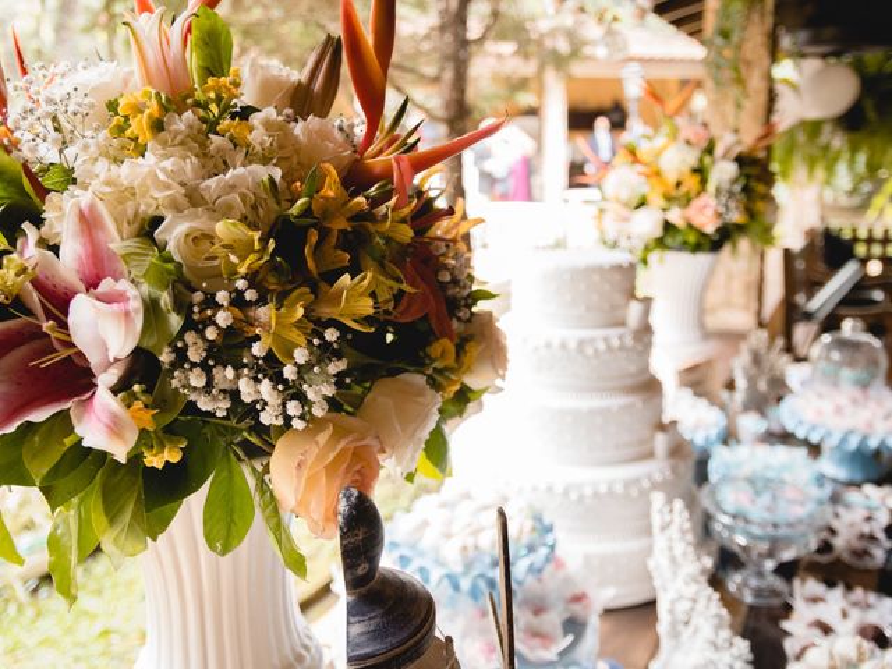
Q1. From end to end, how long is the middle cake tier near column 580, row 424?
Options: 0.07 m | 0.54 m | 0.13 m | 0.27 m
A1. 0.27 m

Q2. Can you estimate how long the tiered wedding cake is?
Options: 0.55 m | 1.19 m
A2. 0.55 m

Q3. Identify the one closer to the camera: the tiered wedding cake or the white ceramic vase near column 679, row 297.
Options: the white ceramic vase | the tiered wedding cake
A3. the tiered wedding cake

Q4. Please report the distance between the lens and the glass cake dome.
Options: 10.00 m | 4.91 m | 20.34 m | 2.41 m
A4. 2.41 m

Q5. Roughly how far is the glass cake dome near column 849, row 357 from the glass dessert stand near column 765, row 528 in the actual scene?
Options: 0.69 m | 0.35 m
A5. 0.69 m

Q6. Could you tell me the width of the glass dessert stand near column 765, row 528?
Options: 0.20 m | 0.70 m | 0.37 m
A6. 0.20 m

